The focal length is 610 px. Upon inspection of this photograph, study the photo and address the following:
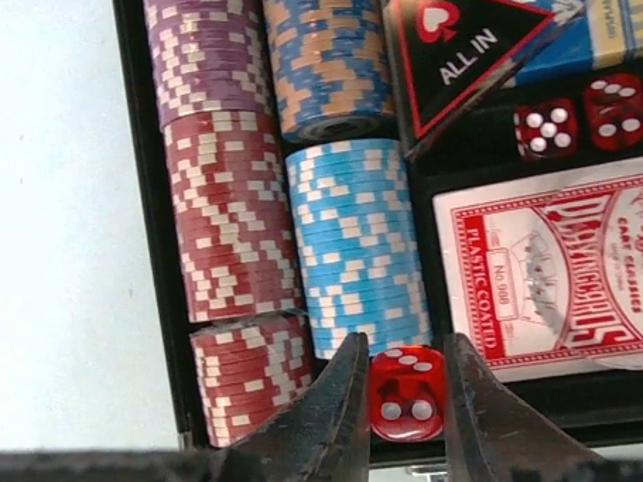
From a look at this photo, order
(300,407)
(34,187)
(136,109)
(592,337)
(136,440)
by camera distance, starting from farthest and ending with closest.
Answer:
(34,187)
(136,440)
(136,109)
(592,337)
(300,407)

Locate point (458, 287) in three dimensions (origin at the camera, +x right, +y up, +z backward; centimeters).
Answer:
(4.6, -1.5, -19.8)

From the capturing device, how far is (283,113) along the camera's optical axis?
8.01 inches

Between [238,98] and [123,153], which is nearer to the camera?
[238,98]

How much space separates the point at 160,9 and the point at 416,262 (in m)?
0.12

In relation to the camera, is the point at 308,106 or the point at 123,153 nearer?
the point at 308,106

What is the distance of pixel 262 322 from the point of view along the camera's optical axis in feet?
0.66

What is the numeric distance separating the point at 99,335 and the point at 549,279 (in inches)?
7.57

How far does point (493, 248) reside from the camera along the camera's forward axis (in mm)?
194

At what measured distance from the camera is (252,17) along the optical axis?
21.8 centimetres

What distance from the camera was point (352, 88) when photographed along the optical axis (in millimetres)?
193

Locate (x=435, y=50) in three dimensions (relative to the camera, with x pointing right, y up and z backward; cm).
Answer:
(3.7, 6.0, -19.3)

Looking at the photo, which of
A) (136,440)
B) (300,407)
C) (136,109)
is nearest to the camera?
(300,407)

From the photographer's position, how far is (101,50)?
11.03 inches

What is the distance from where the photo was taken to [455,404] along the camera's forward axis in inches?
3.70

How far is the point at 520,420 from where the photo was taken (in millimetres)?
86

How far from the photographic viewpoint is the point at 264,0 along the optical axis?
210 mm

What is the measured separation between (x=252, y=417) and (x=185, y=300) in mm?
52

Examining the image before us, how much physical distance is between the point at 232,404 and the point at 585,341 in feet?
0.38

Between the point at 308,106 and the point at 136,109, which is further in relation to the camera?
the point at 136,109

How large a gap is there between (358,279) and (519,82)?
82 millimetres

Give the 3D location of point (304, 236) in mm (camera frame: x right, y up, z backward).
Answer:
(-5, 1, -197)

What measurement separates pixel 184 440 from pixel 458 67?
0.16 metres
